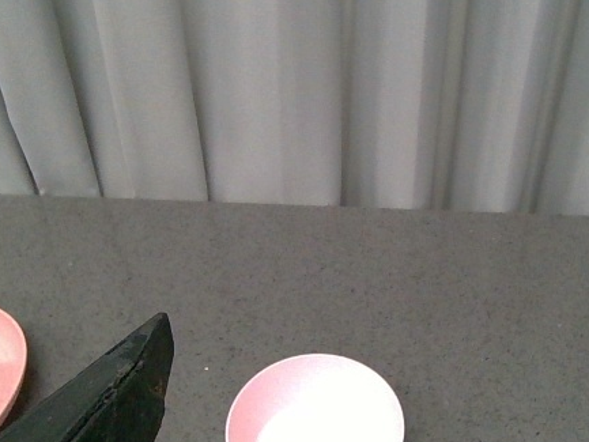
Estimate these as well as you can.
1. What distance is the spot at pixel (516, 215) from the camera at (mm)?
around 667mm
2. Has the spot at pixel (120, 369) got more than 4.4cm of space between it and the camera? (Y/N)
Y
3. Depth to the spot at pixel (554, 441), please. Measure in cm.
around 39.9cm
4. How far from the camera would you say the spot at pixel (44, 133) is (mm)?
around 670mm
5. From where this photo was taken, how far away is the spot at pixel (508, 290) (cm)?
around 54.6cm
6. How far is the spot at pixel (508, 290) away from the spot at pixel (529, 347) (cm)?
around 8.0cm
